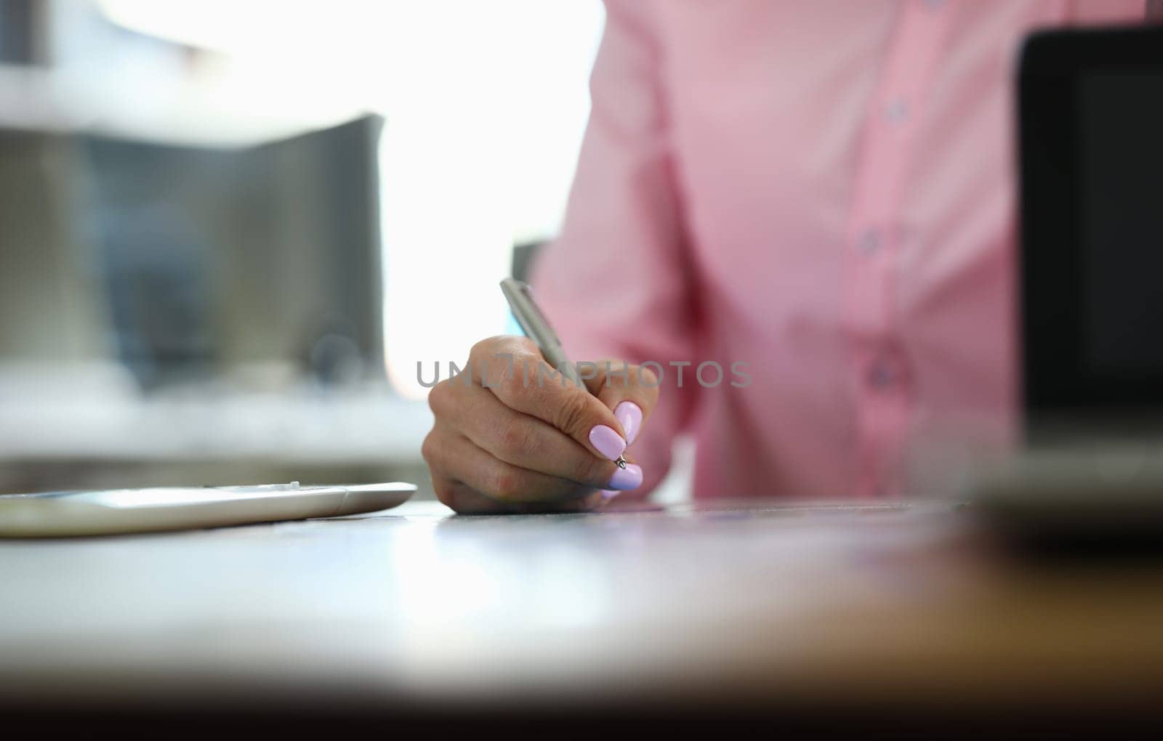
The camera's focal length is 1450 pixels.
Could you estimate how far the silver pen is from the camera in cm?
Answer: roughly 64.7cm
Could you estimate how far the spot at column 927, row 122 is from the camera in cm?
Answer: roughly 86.7cm
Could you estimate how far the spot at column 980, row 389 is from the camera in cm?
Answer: roughly 86.0cm
